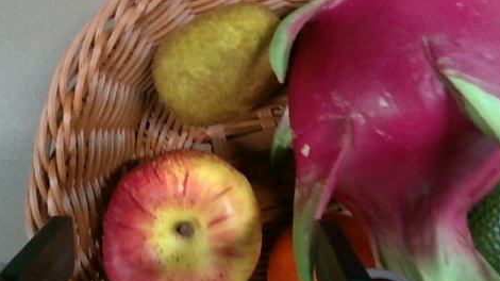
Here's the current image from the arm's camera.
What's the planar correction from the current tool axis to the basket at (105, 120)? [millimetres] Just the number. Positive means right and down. [-44, -44]
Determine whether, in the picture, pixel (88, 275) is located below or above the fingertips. below
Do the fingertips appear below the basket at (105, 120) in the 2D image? yes
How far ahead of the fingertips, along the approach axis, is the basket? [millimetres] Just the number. 32
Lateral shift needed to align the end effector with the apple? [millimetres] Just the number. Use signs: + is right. -6
